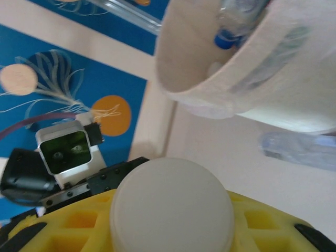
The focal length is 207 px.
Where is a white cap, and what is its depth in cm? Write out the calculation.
Location: (170, 202)
Opposite edges: (111, 204), (232, 204)
Apparent size = 232 - 111 = 121 px
Actual size ≈ 3.6 cm
Distance = focal length * actual size / apparent size = 207 * 3.6 / 121 = 6.2 cm
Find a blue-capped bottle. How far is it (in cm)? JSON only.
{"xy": [225, 39], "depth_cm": 32.7}
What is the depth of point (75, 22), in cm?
74.8
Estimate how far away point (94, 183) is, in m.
0.215
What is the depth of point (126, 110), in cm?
84.2
